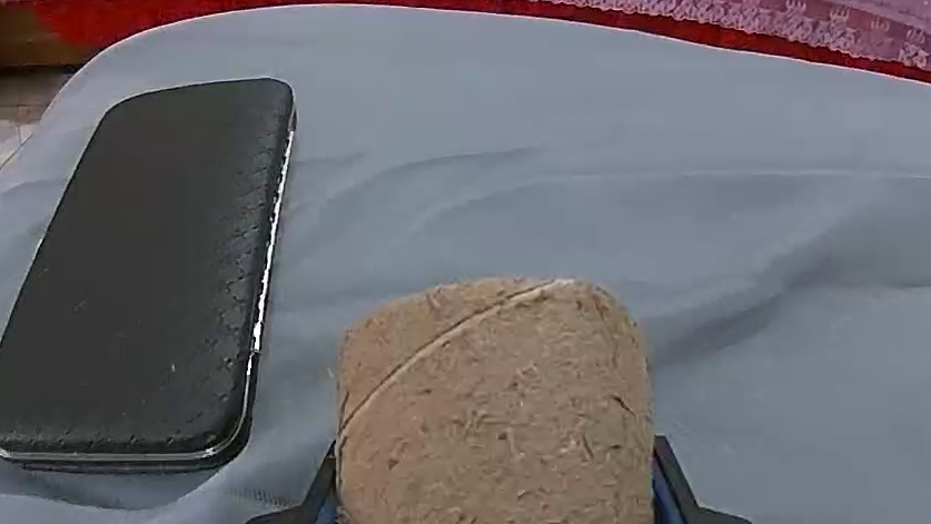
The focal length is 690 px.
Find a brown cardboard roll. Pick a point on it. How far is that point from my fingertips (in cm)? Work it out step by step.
Where the fingertips would meet: pixel (494, 468), depth ≈ 13.1 cm
Brown cardboard roll: pixel (493, 406), depth ≈ 9.7 cm
Forward = object depth - fingertip depth = 9.7 - 13.1 = -3.4 cm
Right of the fingertips ≈ 0.0 cm
Down from the fingertips ≈ -1.8 cm
Total distance = √(forward² + right² + down²) = √((-3.4)² + 0.0² + (-1.8)²) = 3.8 cm
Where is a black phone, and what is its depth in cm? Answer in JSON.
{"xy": [128, 351], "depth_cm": 15.9}
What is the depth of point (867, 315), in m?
0.189
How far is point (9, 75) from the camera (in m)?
1.290
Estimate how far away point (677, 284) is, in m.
0.188
